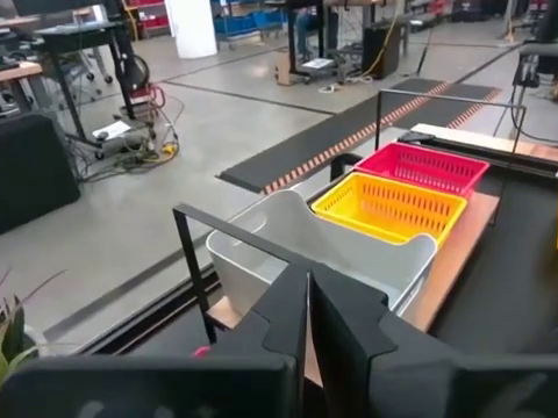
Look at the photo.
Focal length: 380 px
[INFO] camera depth of the point at (68,186): 2.36 metres
[INFO] the point at (465,116) distance from lens: 2.93 metres
[INFO] additional distance the point at (80,308) beyond the point at (271,302): 1.52 metres
[INFO] depth difference (the point at (379,70) farther than the point at (228,214)): 1.80 metres
[INFO] the point at (229,91) distance to camera: 4.10 metres
[INFO] the point at (80,308) to the point at (271,302) straight line: 1.79 metres
